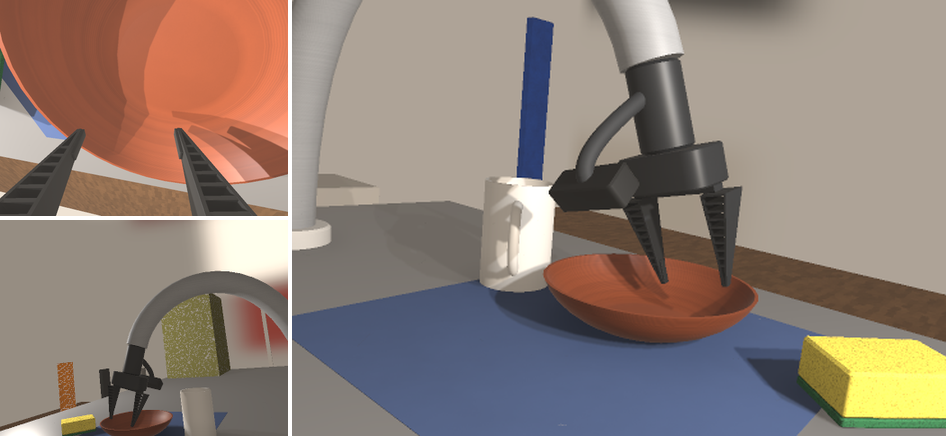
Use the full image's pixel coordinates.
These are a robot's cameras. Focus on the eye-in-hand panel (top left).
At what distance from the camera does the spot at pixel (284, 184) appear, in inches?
Approximately 7.6in.
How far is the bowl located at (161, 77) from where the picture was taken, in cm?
It's roughly 12.8cm from the lens.
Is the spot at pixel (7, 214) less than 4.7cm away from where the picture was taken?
No
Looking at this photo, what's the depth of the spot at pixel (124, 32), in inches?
4.4in, roughly.
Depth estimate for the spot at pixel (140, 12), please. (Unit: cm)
It's roughly 10.1cm from the lens.
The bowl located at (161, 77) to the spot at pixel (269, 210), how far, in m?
Best guess: 2.774m.
